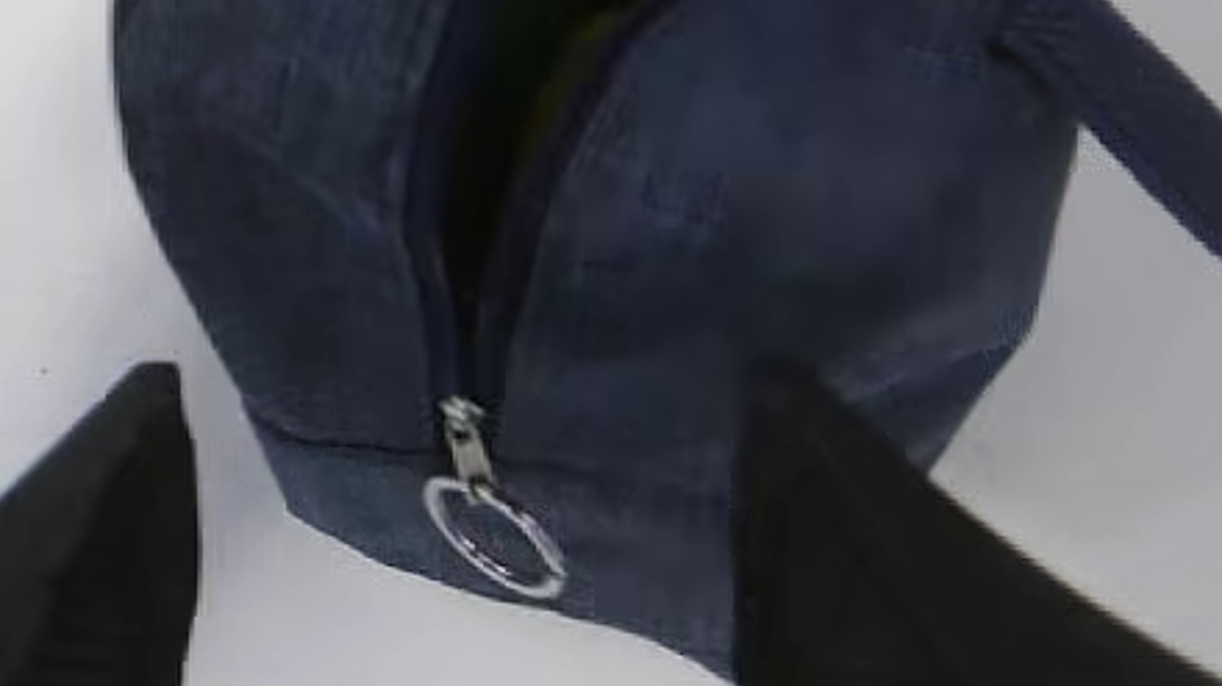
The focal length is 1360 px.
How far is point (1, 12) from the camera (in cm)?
46.3
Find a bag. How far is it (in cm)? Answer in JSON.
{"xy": [804, 159], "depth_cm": 17.8}
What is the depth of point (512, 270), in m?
0.19
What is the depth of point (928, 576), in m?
0.08
